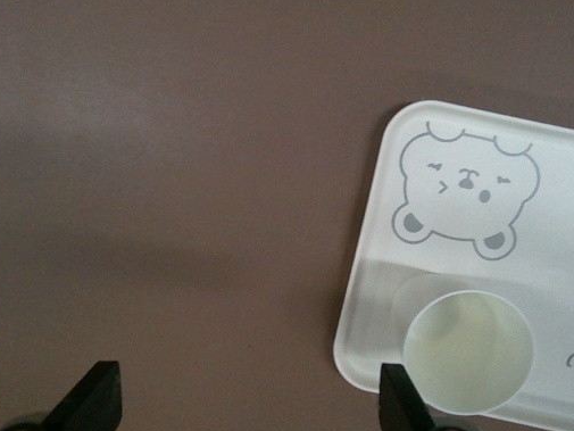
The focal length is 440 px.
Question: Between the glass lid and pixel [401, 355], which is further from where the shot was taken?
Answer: This photo doesn't show any glass lid.

